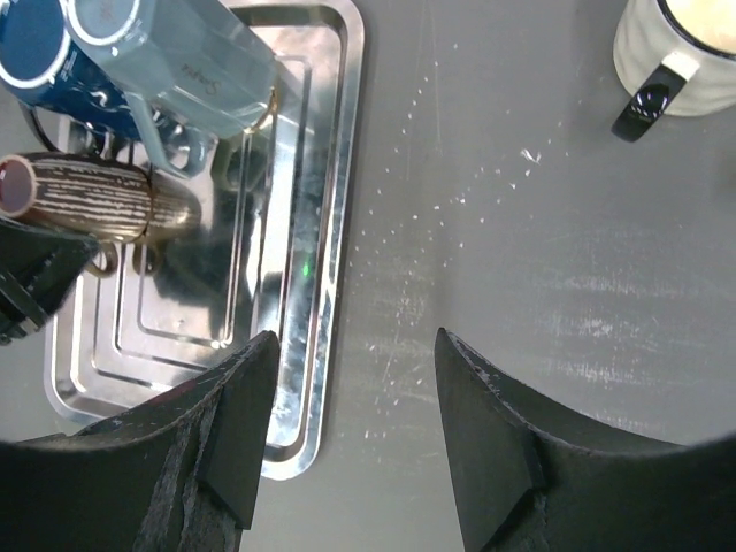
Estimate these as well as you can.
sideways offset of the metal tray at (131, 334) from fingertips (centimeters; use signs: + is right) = -19.2
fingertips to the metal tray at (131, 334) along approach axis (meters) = 0.125
